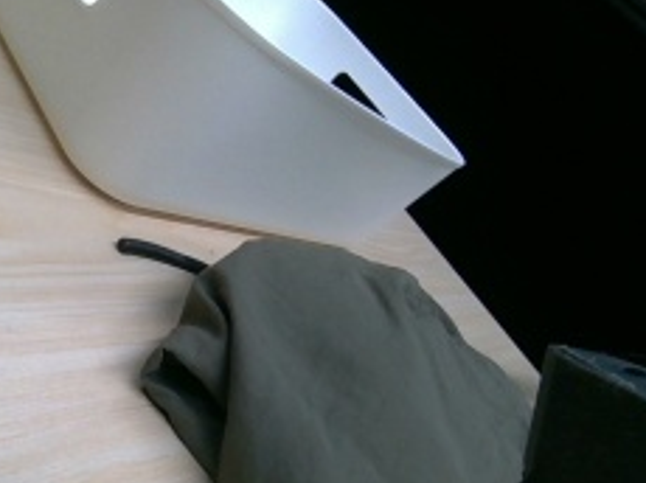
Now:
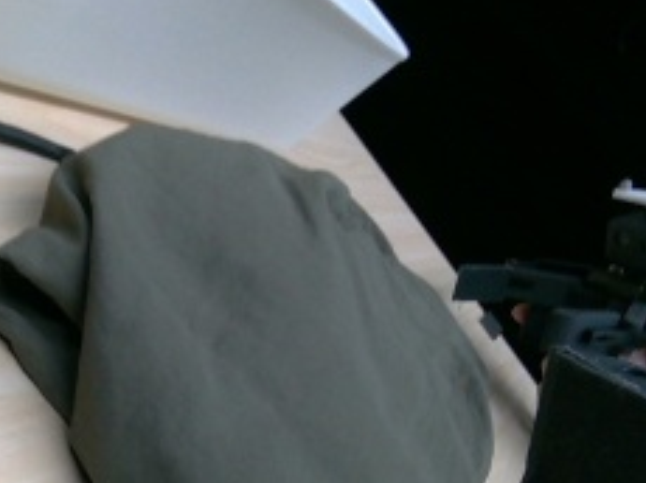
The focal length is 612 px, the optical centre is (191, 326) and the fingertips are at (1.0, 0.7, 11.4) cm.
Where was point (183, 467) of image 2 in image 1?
out of view
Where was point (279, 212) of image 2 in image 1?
[366, 306]
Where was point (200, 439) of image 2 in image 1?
out of view
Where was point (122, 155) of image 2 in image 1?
[244, 267]
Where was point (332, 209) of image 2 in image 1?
[408, 301]
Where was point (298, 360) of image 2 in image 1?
[391, 429]
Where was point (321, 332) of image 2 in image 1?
[407, 406]
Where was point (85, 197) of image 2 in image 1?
[222, 302]
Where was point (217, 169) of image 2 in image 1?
[315, 274]
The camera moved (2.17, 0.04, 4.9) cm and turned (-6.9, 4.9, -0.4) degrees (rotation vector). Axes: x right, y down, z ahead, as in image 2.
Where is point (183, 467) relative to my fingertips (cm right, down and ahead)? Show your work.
Same point in image 1: out of view, so can't triangulate
Depth ≈ 14.3 cm
Right of the camera = (x - centre x) · depth / focal length = (183 - 191) · 14.3 / 612 = -0.2 cm
Down from the camera = (y - centre y) · depth / focal length = (467 - 326) · 14.3 / 612 = 3.3 cm
Offset = (right, down, depth) - fingertips = (-0.2, 3.3, 14.3) - (1.0, 0.7, 11.4) = (-1.2, 2.6, 2.9) cm
Between the fingers? no
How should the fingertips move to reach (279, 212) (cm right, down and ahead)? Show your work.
Same point in image 1: (366, 306)
Lens distortion: small
With the camera's turn undone = (366, 306) rotated by (6.9, -4.9, 0.4) degrees = (313, 234)
Parallax in x = 313 - 279 = 34 px
Pixels from centre = 313 - 191 = 122 px
Depth = (focal length · move right - pixels from centre · move ahead) / parallax = (612 · 2.17 - 122 · 4.9) / 34 = (1328.04 - 597.8) / 34 = 730.24 / 34 = 21.5 cm
Right of the camera = (x - centre x) · depth / focal length = (279 - 191) · 21.5 / 612 = 3.1 cm
Down from the camera = (y - centre y) · depth / focal length = (212 - 326) · 21.5 / 612 = -4.0 cm
Offset = (right, down, depth) - fingertips = (3.1, -4.0, 21.5) - (1.0, 0.7, 11.4) = (2.1, -4.7, 10.1) cm
Between the fingers? no
